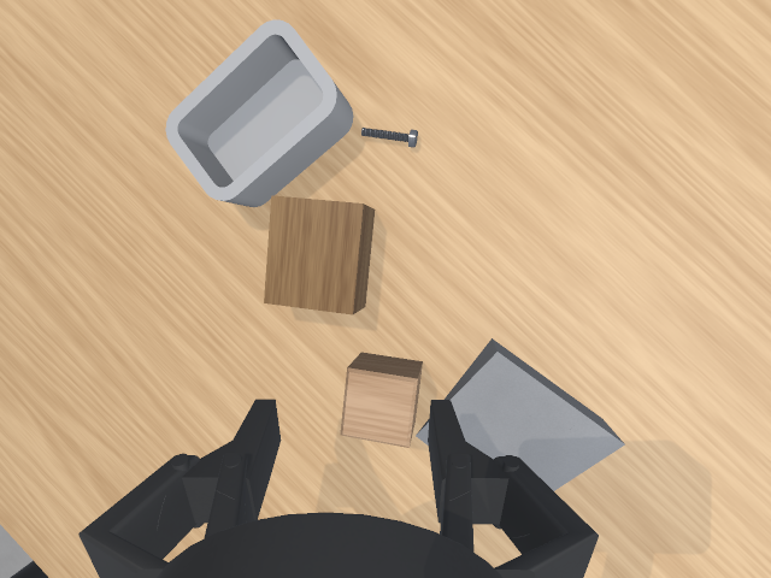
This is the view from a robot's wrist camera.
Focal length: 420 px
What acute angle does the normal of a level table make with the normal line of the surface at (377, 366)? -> 89°
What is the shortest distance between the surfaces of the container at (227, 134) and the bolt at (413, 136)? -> 7 millimeters
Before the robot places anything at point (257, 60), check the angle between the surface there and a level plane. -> 90°
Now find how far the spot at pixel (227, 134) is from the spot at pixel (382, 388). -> 141 millimeters
